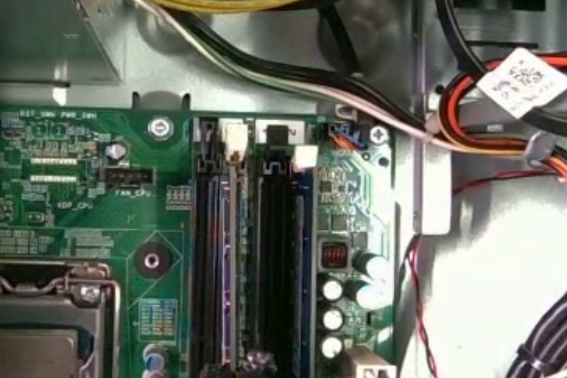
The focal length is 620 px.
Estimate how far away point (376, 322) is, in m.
0.198
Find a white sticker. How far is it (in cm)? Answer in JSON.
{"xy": [521, 86], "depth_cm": 13.7}
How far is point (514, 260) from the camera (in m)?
0.223
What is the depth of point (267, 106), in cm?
21.3
